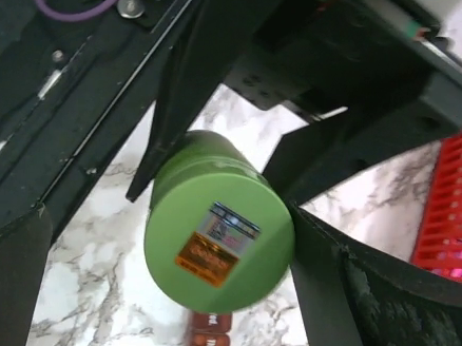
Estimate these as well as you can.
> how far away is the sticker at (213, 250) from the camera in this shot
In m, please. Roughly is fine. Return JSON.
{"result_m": 0.13}
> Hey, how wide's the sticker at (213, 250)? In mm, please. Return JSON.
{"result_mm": 17}
